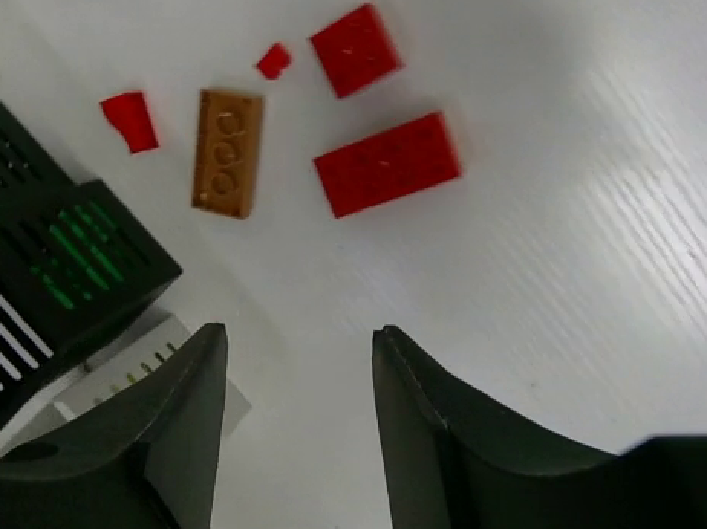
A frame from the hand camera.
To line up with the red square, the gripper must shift right.
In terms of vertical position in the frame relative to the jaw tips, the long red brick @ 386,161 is further up.
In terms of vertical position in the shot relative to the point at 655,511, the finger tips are further up.
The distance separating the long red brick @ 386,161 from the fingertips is 14.8 centimetres.
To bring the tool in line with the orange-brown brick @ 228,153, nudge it left.
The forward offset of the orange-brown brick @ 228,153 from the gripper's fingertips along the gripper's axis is 16.4 centimetres.
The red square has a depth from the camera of 26.9 centimetres.
